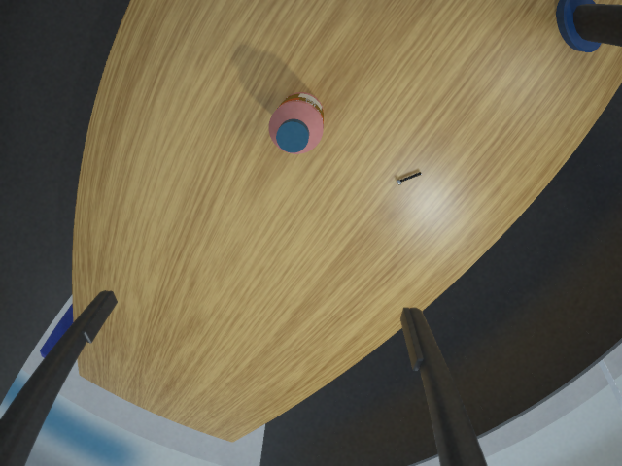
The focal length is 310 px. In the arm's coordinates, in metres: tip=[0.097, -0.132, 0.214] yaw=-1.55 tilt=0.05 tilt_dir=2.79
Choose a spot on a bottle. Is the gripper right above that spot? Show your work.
Bottle: at (297, 123)
Spot straight below the gripper: (295, 140)
Offset right in the picture ≈ 0.002 m
Offset up in the picture ≈ 0.016 m
Picture right, in the arm's axes = (cos(yaw), sin(yaw)) = (cos(-1.55), sin(-1.55)) = (0.021, -1.000)
Picture up, in the arm's axes = (-sin(yaw), cos(yaw)) = (1.000, 0.021)
Move = offset right × picture right + offset up × picture up = 0.002 × (0.021, -1.000) + 0.016 × (1.000, 0.021) = (0.016, -0.002) m
Target = tip + move = (0.097, -0.132) + (0.016, -0.002) = (0.113, -0.134) m
Length of the move = √(0.016² + (-0.002)²) = 0.016 m
Lined up (within 0.02 m)? 0.016 < 0.02, so yes
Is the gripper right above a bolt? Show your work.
Bolt: at (408, 178)
Spot straight below the gripper: (295, 140)
Offset right in the picture ≈ 0.143 m
Offset up in the picture ≈ -0.077 m
Picture right, in the arm's axes = (cos(yaw), sin(yaw)) = (cos(-1.55), sin(-1.55)) = (0.021, -1.000)
Picture up, in the arm's axes = (-sin(yaw), cos(yaw)) = (1.000, 0.021)
Move = offset right × picture right + offset up × picture up = 0.143 × (0.021, -1.000) + (-0.077) × (1.000, 0.021) = (-0.074, -0.145) m
Target = tip + move = (0.097, -0.132) + (-0.074, -0.145) = (0.023, -0.277) m
Length of the move = √((-0.074)² + (-0.145)²) = 0.163 m
Lined up (within 0.02 m)? 0.163 ≥ 0.02, so no
